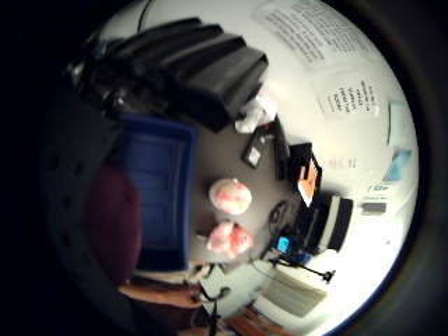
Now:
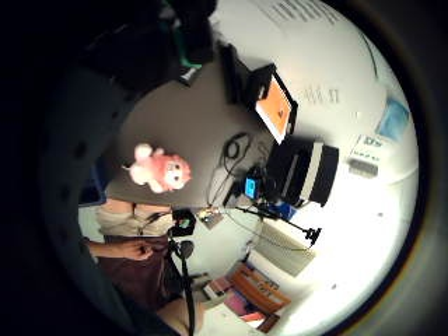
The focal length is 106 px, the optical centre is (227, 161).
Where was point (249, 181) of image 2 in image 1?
[283, 239]
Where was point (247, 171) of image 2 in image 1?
[280, 230]
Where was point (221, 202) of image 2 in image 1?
[259, 257]
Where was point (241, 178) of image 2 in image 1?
[276, 236]
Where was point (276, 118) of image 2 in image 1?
[307, 186]
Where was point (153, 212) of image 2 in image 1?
[197, 264]
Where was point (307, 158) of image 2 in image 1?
[325, 211]
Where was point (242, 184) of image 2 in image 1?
[276, 241]
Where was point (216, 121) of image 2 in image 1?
[267, 195]
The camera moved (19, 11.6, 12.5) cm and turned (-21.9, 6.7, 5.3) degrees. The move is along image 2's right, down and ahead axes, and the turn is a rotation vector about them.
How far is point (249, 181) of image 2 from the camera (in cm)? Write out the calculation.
In image 1: (283, 239)
Lens distortion: too large to triangulate
Estimated depth ≈ 55.2 cm
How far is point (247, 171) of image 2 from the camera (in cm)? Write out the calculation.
In image 1: (280, 230)
Lens distortion: too large to triangulate
Estimated depth ≈ 60.0 cm
